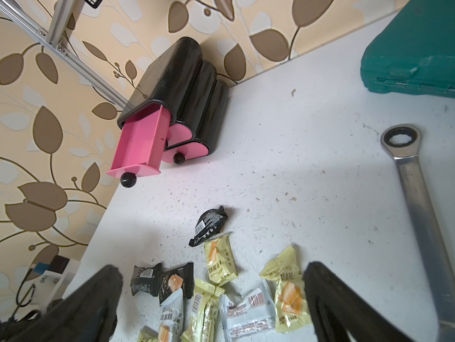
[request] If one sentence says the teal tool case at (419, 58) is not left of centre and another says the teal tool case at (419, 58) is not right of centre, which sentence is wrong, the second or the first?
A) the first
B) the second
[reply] B
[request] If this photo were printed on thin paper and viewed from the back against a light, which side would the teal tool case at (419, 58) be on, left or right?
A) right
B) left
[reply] B
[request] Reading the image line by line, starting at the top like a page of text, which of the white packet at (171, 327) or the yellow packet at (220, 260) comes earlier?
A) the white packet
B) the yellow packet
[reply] B
